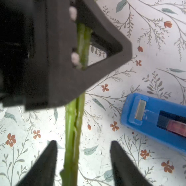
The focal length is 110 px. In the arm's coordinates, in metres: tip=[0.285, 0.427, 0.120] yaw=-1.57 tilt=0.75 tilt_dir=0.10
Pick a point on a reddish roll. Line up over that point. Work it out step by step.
Reddish roll: pixel (184, 131)
Spot straight below the gripper: (84, 147)
Error right in the image: about 0.114 m
Error up in the image: about 0.009 m
Image right, in the arm's axes = (cos(yaw), sin(yaw)) = (cos(-1.57), sin(-1.57)) = (0.001, -1.000)
Image up, in the arm's axes = (-sin(yaw), cos(yaw)) = (1.000, 0.001)
Move = error right * image right + error up * image up = 0.114 * (0.001, -1.000) + 0.009 * (1.000, 0.001) = (0.009, -0.114) m
New position = tip + move = (0.285, 0.427) + (0.009, -0.114) = (0.294, 0.313) m
Length of the move = sqrt(0.009^2 + (-0.114)^2) = 0.114 m
Lined up already (within 0.02 m)? 0.114 >= 0.02, so no
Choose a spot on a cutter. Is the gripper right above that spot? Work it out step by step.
Cutter: pixel (140, 109)
Spot straight below the gripper: (84, 147)
Error right in the image: about 0.070 m
Error up in the image: about 0.034 m
Image right, in the arm's axes = (cos(yaw), sin(yaw)) = (cos(-1.57), sin(-1.57)) = (0.001, -1.000)
Image up, in the arm's axes = (-sin(yaw), cos(yaw)) = (1.000, 0.001)
Move = error right * image right + error up * image up = 0.070 * (0.001, -1.000) + 0.034 * (1.000, 0.001) = (0.034, -0.070) m
New position = tip + move = (0.285, 0.427) + (0.034, -0.070) = (0.319, 0.357) m
Length of the move = sqrt(0.034^2 + (-0.070)^2) = 0.078 m
Lined up (within 0.02 m)? 0.078 >= 0.02, so no
